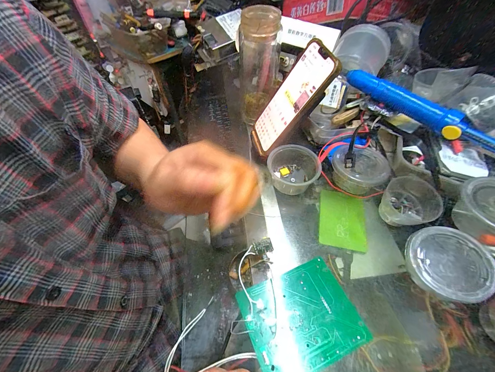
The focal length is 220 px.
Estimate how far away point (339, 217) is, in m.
0.352
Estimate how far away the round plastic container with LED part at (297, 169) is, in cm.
34.9
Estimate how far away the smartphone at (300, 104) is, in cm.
33.8
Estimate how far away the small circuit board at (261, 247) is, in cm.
27.0
